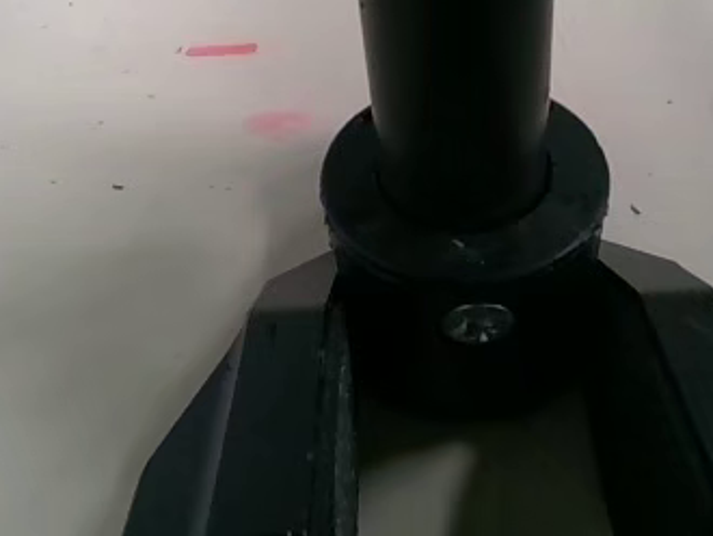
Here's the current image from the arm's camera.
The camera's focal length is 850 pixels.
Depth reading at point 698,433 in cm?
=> around 6.4 centimeters
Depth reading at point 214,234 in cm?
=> around 11.2 centimeters
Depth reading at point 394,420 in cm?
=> around 9.6 centimeters
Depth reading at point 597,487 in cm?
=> around 9.1 centimeters
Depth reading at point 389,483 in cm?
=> around 9.3 centimeters
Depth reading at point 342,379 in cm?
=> around 7.8 centimeters
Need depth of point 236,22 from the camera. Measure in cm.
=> around 13.8 centimeters
